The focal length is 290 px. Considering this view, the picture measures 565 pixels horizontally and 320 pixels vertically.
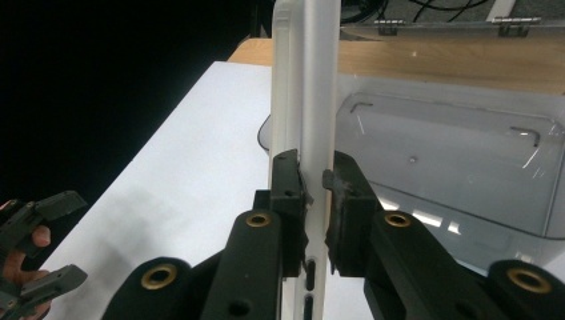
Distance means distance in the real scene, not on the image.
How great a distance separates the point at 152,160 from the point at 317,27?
45.2 cm

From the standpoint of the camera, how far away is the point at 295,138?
17.0 cm

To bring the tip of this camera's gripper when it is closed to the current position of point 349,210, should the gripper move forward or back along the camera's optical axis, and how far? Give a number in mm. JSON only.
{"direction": "back", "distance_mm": 36}

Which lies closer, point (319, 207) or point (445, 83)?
point (319, 207)

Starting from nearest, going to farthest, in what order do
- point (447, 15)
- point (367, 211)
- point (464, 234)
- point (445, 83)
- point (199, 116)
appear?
point (367, 211), point (464, 234), point (445, 83), point (199, 116), point (447, 15)

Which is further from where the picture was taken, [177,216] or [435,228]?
[177,216]

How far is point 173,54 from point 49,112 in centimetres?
46.2

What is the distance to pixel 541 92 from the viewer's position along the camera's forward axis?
30.9 centimetres

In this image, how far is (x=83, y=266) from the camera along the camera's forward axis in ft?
1.316

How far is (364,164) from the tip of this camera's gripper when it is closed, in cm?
22.5

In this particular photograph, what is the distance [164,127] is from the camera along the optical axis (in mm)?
515

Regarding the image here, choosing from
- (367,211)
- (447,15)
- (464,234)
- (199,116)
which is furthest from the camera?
(447,15)

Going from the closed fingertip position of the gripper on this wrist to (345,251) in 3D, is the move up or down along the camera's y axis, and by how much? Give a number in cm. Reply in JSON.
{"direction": "down", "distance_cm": 1.7}

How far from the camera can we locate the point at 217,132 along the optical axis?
0.450m

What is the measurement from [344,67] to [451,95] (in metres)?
0.171

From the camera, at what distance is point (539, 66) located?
328mm

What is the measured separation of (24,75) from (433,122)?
33.05 inches

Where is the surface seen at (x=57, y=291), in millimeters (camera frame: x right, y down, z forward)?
(-188, 110, 241)

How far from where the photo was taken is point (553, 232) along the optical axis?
8.84 inches

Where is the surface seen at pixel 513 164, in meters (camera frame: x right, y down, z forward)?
(0.212, 0.004, 0.262)

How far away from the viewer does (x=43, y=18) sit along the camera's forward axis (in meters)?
0.674

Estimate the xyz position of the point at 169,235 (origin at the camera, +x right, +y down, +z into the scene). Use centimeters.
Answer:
(-14.4, 9.7, 37.3)

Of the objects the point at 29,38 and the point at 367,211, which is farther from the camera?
the point at 29,38

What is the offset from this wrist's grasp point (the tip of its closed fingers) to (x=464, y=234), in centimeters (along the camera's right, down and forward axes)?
(14.9, 5.5, 13.5)

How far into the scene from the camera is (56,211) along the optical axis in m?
0.311

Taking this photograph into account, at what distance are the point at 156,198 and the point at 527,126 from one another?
451mm

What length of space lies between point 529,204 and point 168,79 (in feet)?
3.405
